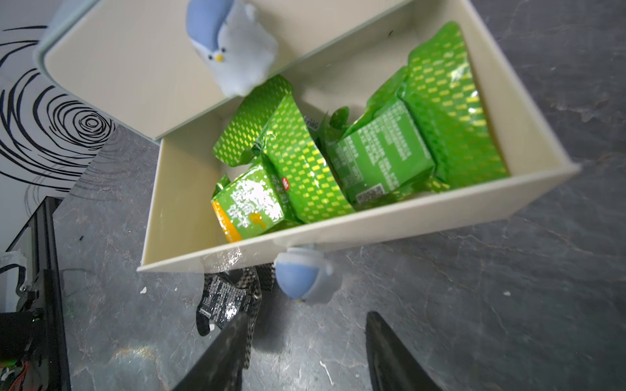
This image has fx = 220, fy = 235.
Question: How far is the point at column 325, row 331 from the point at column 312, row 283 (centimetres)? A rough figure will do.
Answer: Somewhere around 10 cm.

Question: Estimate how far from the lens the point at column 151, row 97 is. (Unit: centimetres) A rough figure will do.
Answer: Close to 11 cm.

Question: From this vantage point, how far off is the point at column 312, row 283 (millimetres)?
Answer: Looks like 89 mm.

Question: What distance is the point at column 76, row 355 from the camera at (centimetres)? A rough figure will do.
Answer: Roughly 27 cm from the viewpoint.

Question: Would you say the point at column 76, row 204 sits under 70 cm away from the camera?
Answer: yes

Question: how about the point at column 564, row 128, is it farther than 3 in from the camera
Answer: yes

